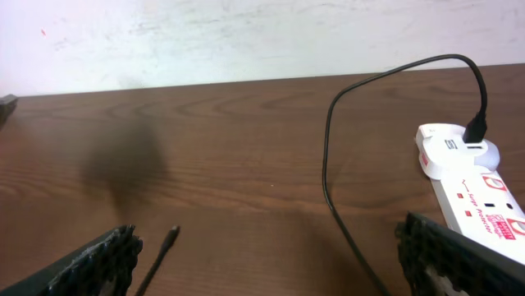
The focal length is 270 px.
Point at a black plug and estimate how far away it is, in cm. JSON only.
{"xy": [477, 127], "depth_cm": 27.4}
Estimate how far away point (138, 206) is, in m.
0.384
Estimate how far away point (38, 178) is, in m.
0.482
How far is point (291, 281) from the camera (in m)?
0.268
